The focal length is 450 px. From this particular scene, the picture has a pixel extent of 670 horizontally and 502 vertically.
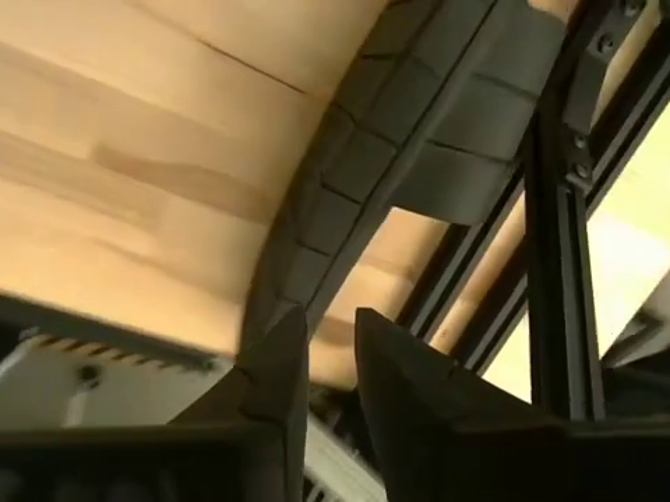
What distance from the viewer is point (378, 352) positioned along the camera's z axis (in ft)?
0.29

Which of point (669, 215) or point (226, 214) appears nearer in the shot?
point (226, 214)

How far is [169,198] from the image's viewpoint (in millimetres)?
272

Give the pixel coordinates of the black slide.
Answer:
(278, 301)

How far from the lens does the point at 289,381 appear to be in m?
0.07

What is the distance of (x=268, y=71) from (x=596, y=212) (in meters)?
0.25

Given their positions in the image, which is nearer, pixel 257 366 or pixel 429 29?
pixel 257 366

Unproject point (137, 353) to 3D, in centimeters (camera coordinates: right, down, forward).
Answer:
(-13.3, 6.9, 29.6)

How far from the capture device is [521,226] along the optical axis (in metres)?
0.33

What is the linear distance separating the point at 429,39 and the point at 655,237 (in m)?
0.25

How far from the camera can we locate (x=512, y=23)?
211mm

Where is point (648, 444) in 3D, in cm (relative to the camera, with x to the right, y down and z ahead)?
(2.5, 1.5, 3.8)

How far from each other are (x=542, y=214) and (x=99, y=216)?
0.834 ft

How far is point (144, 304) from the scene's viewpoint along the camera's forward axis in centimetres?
29.9

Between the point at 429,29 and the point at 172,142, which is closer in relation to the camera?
the point at 429,29

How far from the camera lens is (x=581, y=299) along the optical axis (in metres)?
0.23

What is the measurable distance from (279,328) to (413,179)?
169 millimetres

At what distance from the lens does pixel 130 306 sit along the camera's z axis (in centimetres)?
29.7
